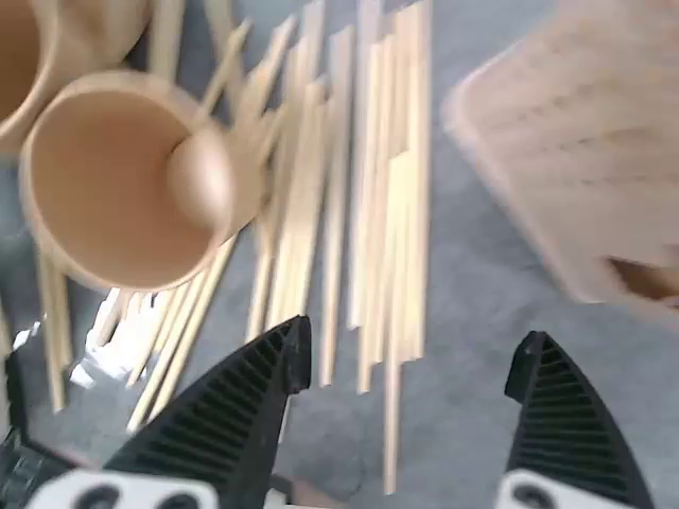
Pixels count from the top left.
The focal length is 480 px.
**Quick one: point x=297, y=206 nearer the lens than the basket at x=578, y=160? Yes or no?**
no

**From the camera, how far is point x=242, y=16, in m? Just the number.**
0.248

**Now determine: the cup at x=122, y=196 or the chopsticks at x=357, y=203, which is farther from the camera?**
chopsticks

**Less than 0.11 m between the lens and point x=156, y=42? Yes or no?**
no

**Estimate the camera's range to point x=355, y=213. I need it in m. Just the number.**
0.261

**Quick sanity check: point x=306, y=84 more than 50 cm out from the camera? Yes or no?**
no

